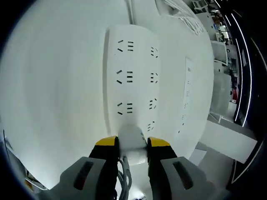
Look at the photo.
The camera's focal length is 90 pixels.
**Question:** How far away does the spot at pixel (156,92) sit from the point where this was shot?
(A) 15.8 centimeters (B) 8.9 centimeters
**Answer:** A

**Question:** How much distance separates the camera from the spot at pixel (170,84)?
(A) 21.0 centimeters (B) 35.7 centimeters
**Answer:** A

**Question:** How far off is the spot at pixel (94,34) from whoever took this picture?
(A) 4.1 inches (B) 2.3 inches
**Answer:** A

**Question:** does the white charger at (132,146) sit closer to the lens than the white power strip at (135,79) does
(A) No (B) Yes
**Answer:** B

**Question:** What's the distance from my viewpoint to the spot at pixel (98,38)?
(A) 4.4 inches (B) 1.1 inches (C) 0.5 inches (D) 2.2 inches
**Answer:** A

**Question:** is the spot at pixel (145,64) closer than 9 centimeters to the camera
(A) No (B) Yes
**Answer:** A

